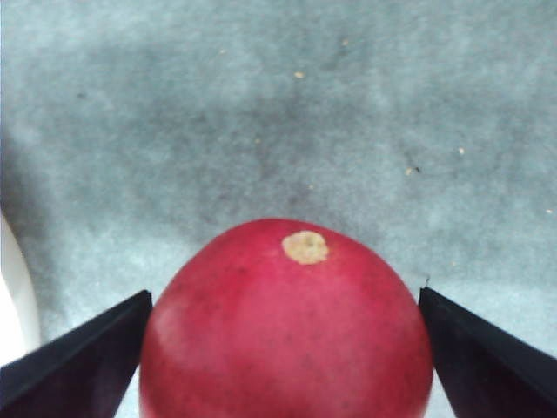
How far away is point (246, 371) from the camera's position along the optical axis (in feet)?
0.255

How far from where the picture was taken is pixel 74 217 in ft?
0.502

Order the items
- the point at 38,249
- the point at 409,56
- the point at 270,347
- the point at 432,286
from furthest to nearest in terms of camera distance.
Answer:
1. the point at 38,249
2. the point at 432,286
3. the point at 409,56
4. the point at 270,347

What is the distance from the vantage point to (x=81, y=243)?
15.7cm

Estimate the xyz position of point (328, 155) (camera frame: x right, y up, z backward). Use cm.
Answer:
(1.4, 1.7, -12.8)

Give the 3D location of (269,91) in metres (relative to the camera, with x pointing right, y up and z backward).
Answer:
(-0.005, 0.037, -0.125)

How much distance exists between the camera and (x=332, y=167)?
0.424 ft

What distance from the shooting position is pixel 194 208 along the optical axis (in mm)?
143

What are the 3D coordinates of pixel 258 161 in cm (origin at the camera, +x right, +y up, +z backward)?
(-0.9, 1.6, -13.3)

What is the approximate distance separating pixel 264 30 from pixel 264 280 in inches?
3.01

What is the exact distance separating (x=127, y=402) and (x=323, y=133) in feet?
0.501

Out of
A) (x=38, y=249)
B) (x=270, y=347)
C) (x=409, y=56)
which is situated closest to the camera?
(x=270, y=347)

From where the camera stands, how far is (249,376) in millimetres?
77

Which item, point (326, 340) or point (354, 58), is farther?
point (354, 58)

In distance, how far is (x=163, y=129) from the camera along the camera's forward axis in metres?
0.135

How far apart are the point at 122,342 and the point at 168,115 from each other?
7.3 cm

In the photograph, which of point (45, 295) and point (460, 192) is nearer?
point (460, 192)

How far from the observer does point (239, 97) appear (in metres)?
0.127

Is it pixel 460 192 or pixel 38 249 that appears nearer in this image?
pixel 460 192

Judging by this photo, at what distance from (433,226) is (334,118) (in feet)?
0.158

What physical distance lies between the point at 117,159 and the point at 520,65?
0.131 metres

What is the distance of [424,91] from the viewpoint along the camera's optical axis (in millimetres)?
117

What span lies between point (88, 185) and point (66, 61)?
43 millimetres
